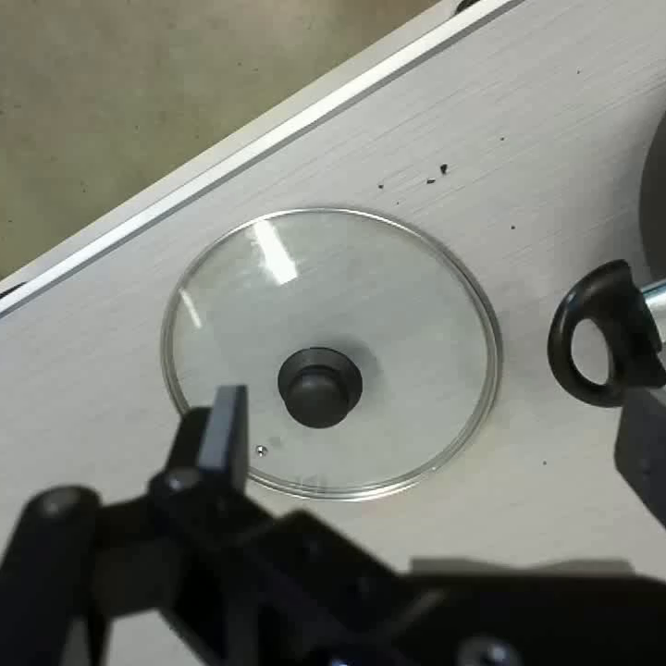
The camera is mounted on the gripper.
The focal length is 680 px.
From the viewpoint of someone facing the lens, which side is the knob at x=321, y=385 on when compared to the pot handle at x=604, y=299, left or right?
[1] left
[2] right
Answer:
2
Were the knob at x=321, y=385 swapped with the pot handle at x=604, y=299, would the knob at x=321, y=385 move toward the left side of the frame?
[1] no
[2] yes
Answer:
1
